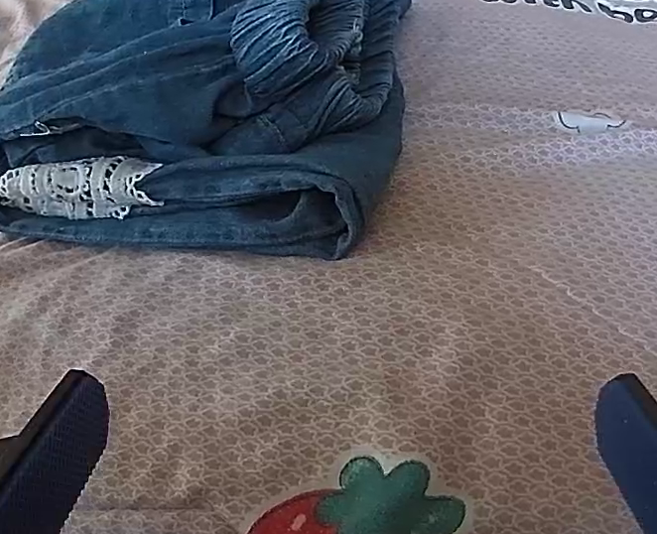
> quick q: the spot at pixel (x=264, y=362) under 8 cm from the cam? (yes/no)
no
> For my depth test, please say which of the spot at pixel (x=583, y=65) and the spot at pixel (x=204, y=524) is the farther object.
the spot at pixel (x=583, y=65)
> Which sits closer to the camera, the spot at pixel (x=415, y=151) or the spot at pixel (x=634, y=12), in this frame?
the spot at pixel (x=415, y=151)
